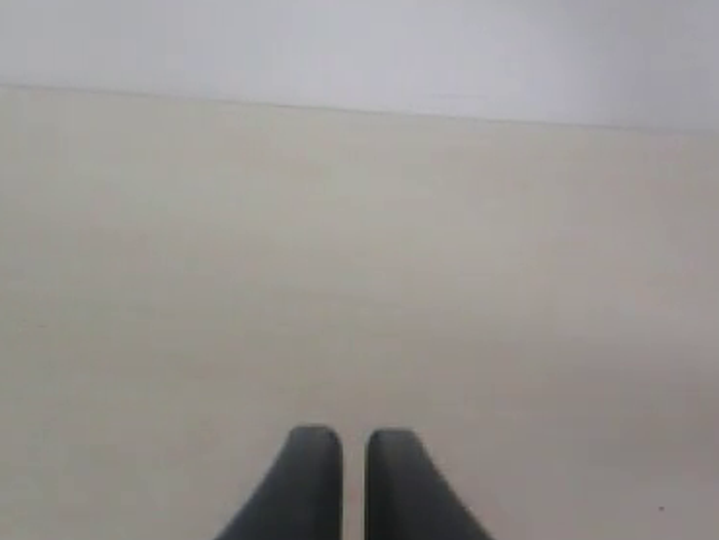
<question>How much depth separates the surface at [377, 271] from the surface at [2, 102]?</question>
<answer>0.152 metres</answer>
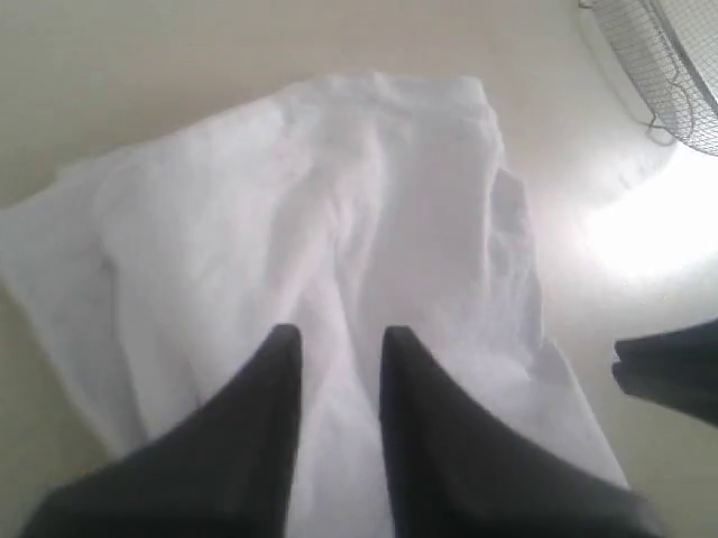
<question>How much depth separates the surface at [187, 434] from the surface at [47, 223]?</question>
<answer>0.100 metres</answer>
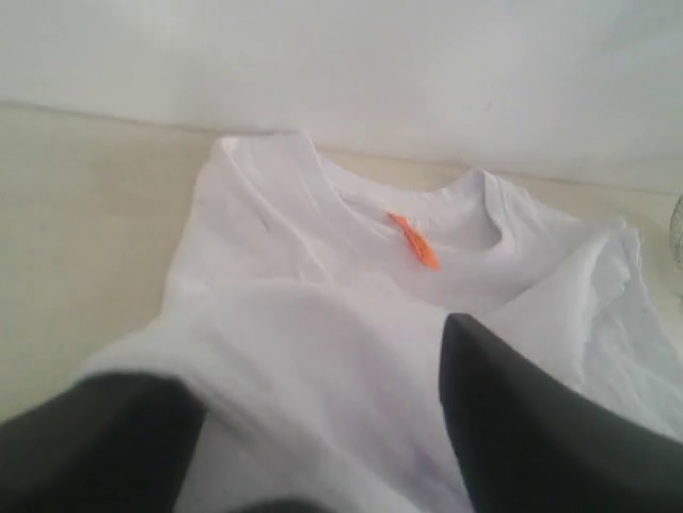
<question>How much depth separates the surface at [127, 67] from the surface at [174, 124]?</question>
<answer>0.043 metres</answer>
